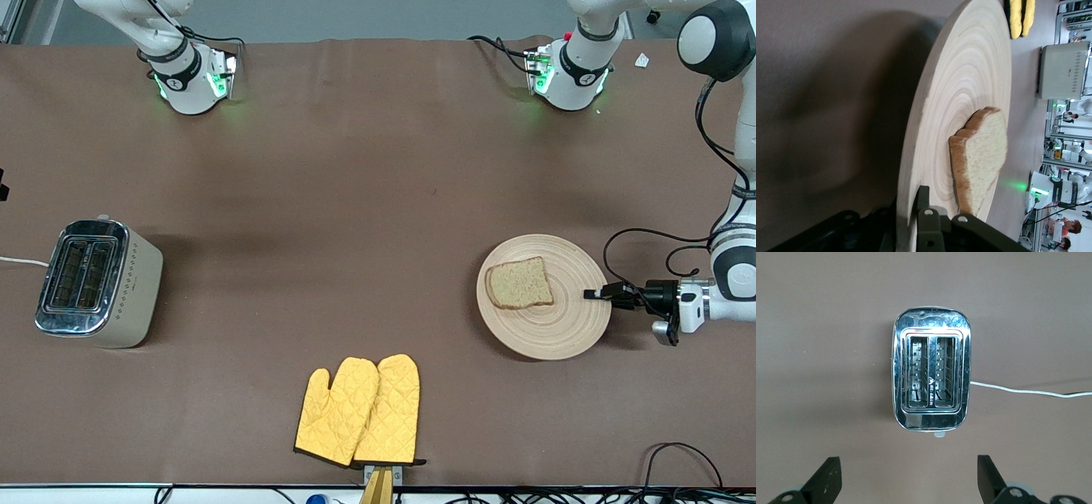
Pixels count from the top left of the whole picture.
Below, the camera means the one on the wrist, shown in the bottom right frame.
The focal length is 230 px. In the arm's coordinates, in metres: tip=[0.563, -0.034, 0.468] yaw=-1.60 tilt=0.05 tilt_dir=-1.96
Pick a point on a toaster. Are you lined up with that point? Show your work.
Toaster: at (931, 376)
Spot straight below the gripper: (910, 386)
Error right in the picture ≈ 0.040 m
Error up in the picture ≈ 0.020 m
Picture right, in the arm's axes = (cos(yaw), sin(yaw)) = (cos(-1.60), sin(-1.60)) = (-0.029, -1.000)
Picture up, in the arm's axes = (-sin(yaw), cos(yaw)) = (1.000, -0.029)
Move = error right × picture right + error up × picture up = 0.040 × (-0.029, -1.000) + 0.020 × (1.000, -0.029) = (0.019, -0.041) m
New position = tip + move = (0.563, -0.034) + (0.019, -0.041) = (0.582, -0.075) m
Distance to move = √(0.019² + (-0.041)²) = 0.045 m
Lined up (within 0.02 m)? 0.045 ≥ 0.02, so no
